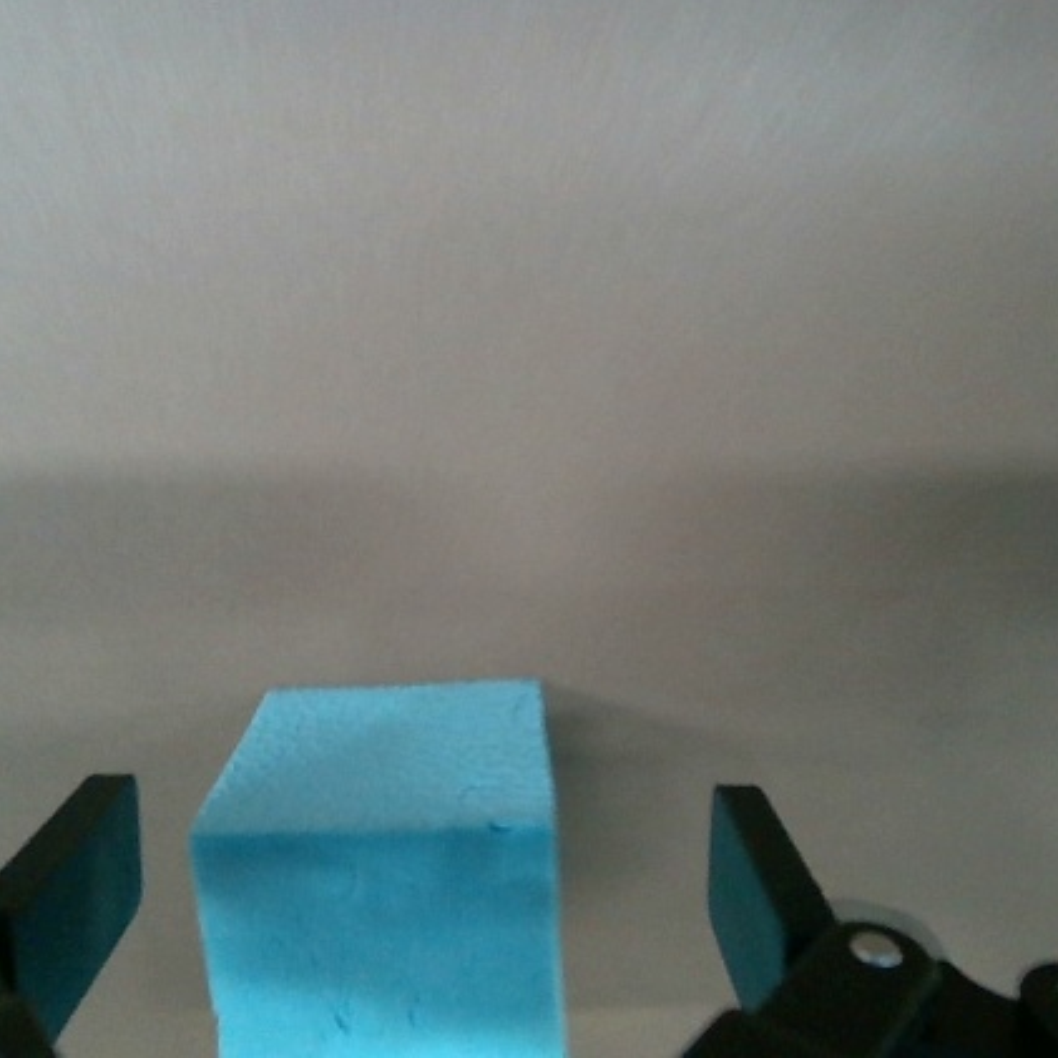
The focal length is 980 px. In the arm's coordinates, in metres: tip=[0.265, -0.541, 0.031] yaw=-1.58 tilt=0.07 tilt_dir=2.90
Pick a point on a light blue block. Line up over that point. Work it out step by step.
Light blue block: pixel (385, 860)
Going straight down, the gripper lands at: (426, 833)
Gap right in the picture: about -0.005 m
Gap up in the picture: about 0.005 m (as if seen from straight overhead; perspective puts the point's pixel below the landing spot)
Picture right, in the arm's axes = (cos(yaw), sin(yaw)) = (cos(-1.58), sin(-1.58)) = (-0.009, -1.000)
Picture up, in the arm's axes = (-sin(yaw), cos(yaw)) = (1.000, -0.009)
Move = gap right * picture right + gap up * picture up = -0.005 * (-0.009, -1.000) + 0.005 * (1.000, -0.009) = (0.005, 0.005) m
Target = tip + move = (0.265, -0.541) + (0.005, 0.005) = (0.270, -0.536) m
Length of the move = sqrt(0.005^2 + 0.005^2) = 0.007 m
Lined up before moving (within 0.02 m)? 0.007 < 0.02, so yes
